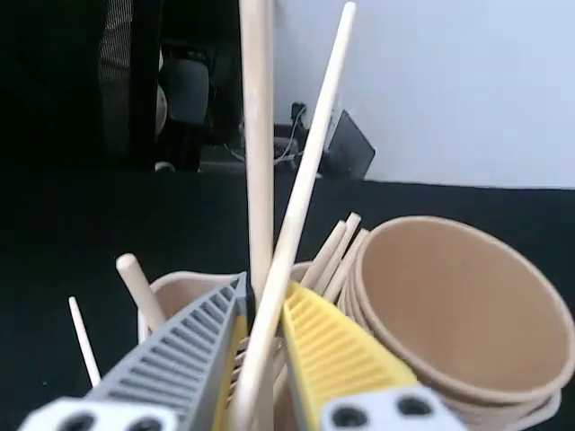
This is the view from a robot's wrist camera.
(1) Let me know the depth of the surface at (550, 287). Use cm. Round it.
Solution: 15 cm, roughly.
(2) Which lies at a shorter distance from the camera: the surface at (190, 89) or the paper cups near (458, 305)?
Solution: It looks like the paper cups near (458, 305) is nearer.
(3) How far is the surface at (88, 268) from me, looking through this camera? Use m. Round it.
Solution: Its depth is about 0.34 m.
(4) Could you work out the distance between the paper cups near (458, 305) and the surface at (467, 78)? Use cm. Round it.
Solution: About 84 cm apart.
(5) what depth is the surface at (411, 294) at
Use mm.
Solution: It's 190 mm away.
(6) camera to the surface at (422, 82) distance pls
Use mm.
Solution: I'd estimate 1015 mm.
